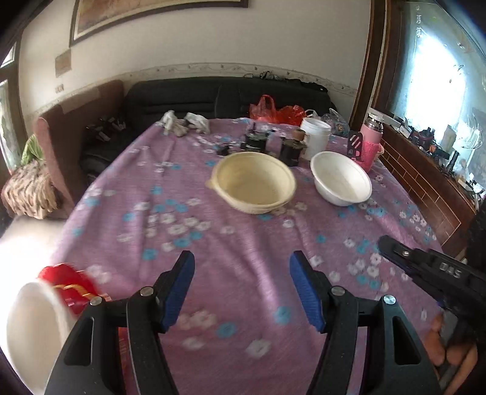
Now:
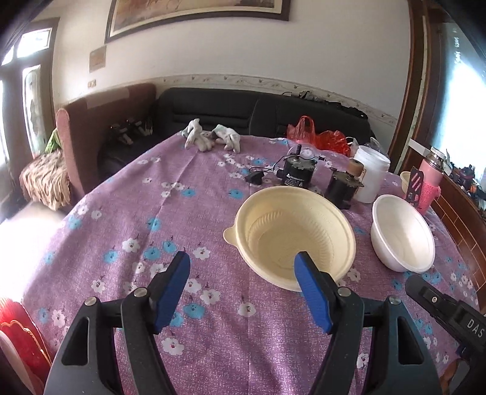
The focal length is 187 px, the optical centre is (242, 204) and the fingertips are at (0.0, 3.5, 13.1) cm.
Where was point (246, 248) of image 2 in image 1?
[222, 189]
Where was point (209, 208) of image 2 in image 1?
[193, 174]
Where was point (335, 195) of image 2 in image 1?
[286, 156]
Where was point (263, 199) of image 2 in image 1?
[230, 161]
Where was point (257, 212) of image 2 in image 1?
[227, 170]
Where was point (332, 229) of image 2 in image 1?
[280, 177]
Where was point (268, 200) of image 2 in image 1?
[233, 162]
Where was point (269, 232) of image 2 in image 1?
[238, 183]
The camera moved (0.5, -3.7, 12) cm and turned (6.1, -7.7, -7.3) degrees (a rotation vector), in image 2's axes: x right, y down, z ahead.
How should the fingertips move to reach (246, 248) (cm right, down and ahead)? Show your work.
Match in image 1: (222, 189)
Lens distortion: small
Without the rotation = (222, 189) rotated by (-6.1, 7.7, 7.3) degrees = (248, 208)
Disparity in y = 208 - 248 = -40 px
Pixels from centre = 208 - 204 = 4 px
Depth = (focal length × move down - pixels from centre × move ahead) / disparity = (187 × (-3.7) - 4 × 12) / (-40) = (-691.9 - 48) / (-40) = -739.9 / (-40) = 18.5 cm
Right of the camera = (x - centre x) × depth / focal length = (246 - 242) × 18.5 / 187 = 0.4 cm
Down from the camera = (y - centre y) × depth / focal length = (248 - 204) × 18.5 / 187 = 4.4 cm
Offset = (right, down, depth) - fingertips = (0.4, 4.4, 18.5) - (0.0, 3.5, 13.1) = (0.4, 0.9, 5.4) cm
Between the fingers? no
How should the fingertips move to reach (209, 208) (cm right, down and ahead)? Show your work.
Match in image 1: (193, 174)
Lens distortion: too large to triangulate
Depth by eye ≈ 28.9 cm
Right of the camera = (x - centre x) × depth / focal length = (209 - 242) × 28.9 / 187 = -5.1 cm
Down from the camera = (y - centre y) × depth / focal length = (208 - 204) × 28.9 / 187 = 0.6 cm
Offset = (right, down, depth) - fingertips = (-5.1, 0.6, 28.9) - (0.0, 3.5, 13.1) = (-5.1, -2.9, 15.8) cm
Between the fingers? no
